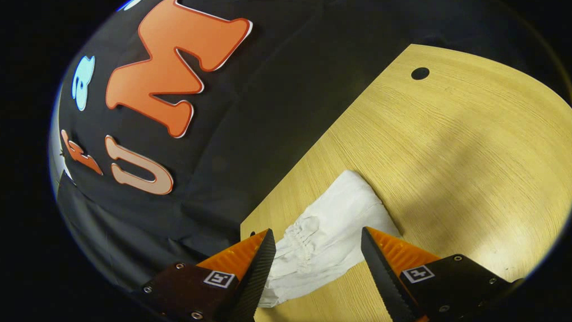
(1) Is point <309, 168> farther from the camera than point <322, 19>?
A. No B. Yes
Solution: B
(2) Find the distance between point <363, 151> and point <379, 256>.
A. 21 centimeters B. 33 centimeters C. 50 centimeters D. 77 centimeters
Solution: B
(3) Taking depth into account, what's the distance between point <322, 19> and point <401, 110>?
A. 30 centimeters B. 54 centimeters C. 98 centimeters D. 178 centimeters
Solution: A
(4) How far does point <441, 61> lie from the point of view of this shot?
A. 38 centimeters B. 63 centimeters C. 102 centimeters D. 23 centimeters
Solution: D
